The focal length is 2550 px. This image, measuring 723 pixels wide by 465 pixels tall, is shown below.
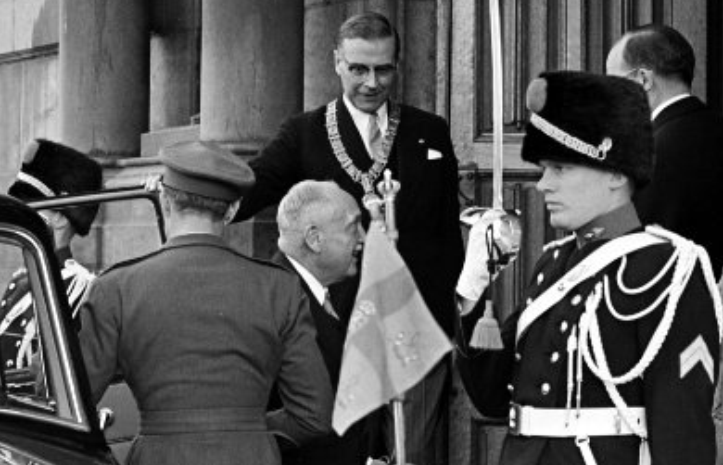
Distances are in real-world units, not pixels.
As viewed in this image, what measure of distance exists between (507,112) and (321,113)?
1.97 meters

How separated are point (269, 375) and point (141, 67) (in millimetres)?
6334

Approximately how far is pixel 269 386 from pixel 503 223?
34.6 inches

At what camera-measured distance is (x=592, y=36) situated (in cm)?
1015

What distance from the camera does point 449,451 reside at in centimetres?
997

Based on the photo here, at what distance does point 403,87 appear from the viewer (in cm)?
1071

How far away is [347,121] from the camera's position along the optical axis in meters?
8.32

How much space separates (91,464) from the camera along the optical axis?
17.7ft

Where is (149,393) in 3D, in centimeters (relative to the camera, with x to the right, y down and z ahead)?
(-50, 38, 597)

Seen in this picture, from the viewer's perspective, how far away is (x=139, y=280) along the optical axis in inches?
235

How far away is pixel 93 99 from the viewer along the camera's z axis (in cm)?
1219

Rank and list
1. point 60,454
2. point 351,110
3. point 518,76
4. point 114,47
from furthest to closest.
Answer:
1. point 114,47
2. point 518,76
3. point 351,110
4. point 60,454

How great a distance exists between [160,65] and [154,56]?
9 cm

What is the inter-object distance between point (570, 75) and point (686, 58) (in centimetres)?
228

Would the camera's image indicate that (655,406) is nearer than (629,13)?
Yes

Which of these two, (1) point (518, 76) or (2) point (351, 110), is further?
(1) point (518, 76)

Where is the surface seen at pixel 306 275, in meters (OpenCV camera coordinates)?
(-0.15, 0.11, 6.83)

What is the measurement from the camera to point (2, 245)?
18.9 ft

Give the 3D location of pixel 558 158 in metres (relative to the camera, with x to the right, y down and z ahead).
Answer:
(0.42, -0.16, 5.45)

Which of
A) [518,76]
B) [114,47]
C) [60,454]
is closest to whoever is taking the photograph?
[60,454]

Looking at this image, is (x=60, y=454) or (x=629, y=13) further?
(x=629, y=13)

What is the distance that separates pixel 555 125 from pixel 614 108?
0.13 metres

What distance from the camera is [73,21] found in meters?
12.3
